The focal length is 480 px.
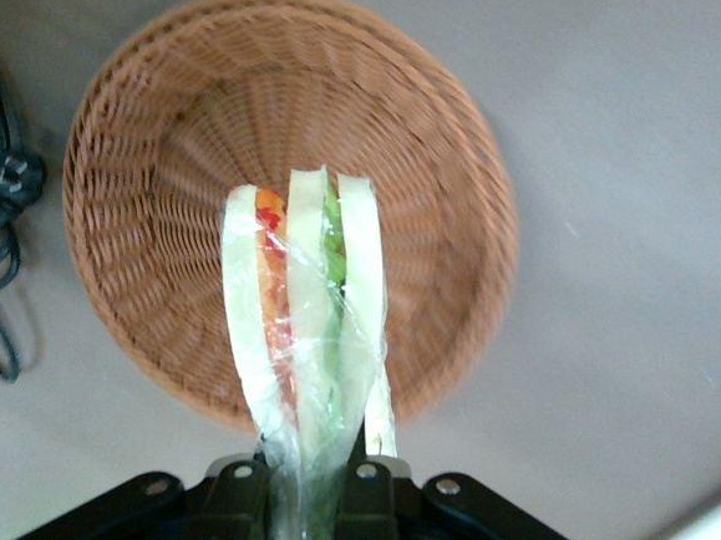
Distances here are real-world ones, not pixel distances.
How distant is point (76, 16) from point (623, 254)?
404mm

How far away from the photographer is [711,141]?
0.29 m

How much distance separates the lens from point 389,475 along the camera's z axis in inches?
4.53

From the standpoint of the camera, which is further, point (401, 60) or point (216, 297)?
point (216, 297)

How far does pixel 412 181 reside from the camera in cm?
31.5

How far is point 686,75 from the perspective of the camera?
0.936 feet

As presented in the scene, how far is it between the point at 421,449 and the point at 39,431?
0.38 meters

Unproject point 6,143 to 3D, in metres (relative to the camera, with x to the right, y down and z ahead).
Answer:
(-0.265, -0.095, 0.358)

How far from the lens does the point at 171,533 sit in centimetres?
10.3

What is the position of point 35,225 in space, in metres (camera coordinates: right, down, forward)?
(-0.265, -0.036, 0.389)

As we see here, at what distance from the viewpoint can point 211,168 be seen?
337mm

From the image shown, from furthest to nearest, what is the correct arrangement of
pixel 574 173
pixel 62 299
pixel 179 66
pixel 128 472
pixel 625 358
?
pixel 128 472, pixel 62 299, pixel 625 358, pixel 574 173, pixel 179 66

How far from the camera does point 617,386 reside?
36.1 centimetres

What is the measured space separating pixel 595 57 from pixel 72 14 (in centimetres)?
34.1

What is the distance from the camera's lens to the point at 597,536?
16.27 inches

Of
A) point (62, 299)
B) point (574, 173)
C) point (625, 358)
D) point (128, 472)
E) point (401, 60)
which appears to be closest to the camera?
point (401, 60)

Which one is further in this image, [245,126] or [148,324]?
[148,324]

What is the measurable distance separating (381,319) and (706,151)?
276 millimetres

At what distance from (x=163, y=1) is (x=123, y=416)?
353 mm

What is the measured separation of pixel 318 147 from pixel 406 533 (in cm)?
25.5

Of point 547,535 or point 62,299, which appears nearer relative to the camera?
point 547,535

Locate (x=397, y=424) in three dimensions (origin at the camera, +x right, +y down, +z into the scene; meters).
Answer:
(0.031, 0.130, 0.403)

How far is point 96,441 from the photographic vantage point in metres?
0.47
